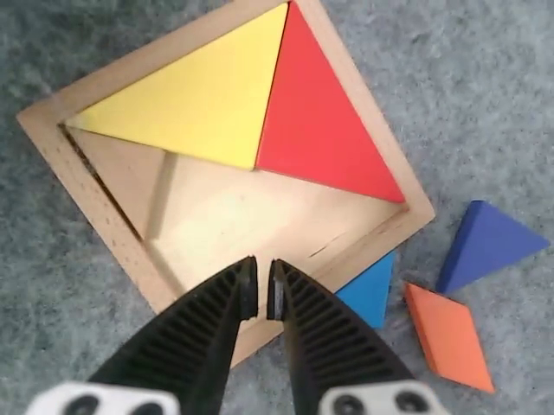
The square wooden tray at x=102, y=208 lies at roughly 14 cm from the camera.
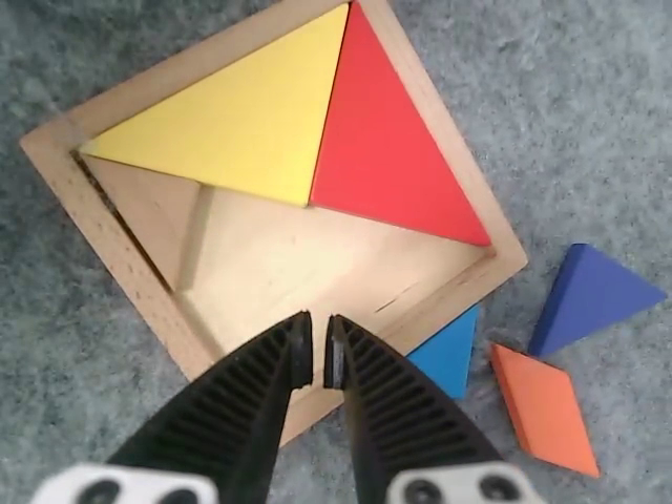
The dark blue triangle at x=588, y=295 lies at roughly 19 cm from the camera.
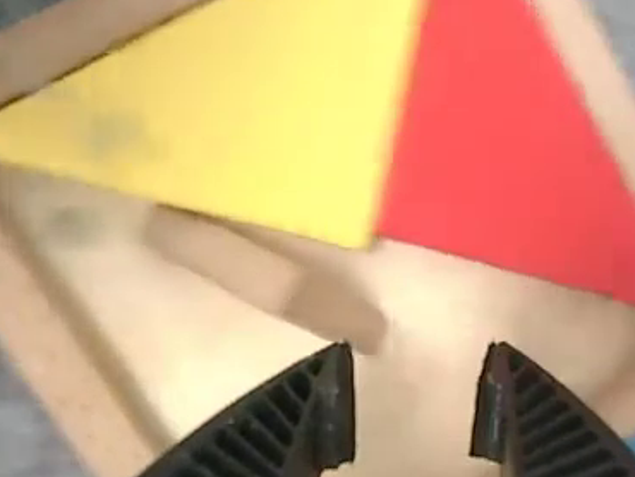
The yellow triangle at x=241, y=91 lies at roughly 14 cm from the camera.
